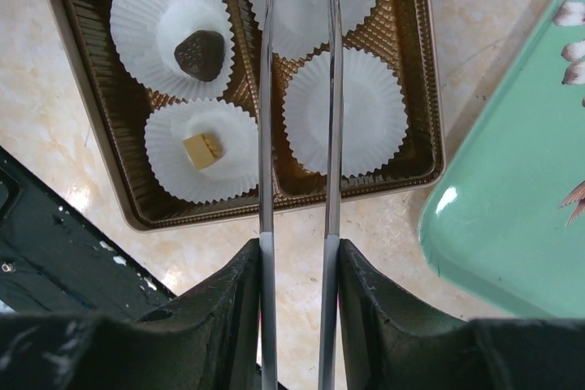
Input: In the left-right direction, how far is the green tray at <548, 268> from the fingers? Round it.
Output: 18 cm right.
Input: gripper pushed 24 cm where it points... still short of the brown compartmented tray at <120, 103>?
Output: No.
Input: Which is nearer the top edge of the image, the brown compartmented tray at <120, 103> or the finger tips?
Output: The brown compartmented tray at <120, 103>.
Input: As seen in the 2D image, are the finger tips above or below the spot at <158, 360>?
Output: Above.
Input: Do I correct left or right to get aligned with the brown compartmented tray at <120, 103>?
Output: Left.
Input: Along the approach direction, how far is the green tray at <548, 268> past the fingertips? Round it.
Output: Around 4 cm.
